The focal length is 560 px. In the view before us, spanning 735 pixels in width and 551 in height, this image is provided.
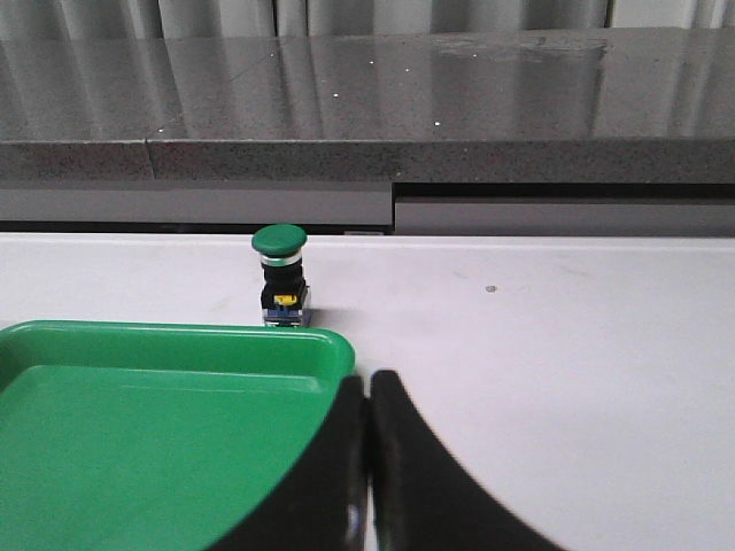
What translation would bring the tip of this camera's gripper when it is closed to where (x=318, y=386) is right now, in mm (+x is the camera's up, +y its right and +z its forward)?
(-50, -33, 256)

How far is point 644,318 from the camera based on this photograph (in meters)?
0.423

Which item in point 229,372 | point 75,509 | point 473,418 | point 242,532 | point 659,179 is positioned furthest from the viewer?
point 659,179

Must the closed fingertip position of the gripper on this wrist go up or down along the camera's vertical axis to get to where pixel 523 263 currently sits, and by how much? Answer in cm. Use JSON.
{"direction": "up", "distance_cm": 3.1}

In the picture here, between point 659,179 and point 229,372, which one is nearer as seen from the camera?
point 229,372

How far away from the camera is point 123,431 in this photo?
1.129ft

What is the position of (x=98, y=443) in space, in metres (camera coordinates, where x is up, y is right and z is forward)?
(-0.107, -0.156, 0.336)

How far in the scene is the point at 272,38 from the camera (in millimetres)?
1028

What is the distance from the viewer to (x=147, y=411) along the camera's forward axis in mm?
357

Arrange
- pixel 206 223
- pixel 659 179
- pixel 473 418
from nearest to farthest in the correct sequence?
pixel 473 418
pixel 659 179
pixel 206 223

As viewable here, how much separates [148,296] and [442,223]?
10.85 inches

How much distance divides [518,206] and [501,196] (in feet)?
0.060

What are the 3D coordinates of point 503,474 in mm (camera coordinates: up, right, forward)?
(-115, 75, 307)

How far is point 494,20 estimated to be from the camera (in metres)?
1.048

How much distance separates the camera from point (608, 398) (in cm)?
35.3

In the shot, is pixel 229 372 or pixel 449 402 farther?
pixel 229 372

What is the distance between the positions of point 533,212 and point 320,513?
1.645ft

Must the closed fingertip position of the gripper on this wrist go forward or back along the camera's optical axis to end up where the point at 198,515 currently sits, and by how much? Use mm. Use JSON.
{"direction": "forward", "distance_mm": 174}

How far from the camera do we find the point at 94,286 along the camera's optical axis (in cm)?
49.4

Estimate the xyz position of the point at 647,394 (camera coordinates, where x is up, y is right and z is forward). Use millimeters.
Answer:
(-82, 177, 356)

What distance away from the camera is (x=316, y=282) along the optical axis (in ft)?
1.586

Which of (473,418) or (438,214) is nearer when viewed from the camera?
(473,418)

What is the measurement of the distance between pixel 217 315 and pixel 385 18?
2.602 feet

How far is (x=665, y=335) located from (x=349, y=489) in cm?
39.7

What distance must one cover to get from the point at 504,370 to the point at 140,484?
0.758 ft

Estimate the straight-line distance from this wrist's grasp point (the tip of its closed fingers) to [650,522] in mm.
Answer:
234

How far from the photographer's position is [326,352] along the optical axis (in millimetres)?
372
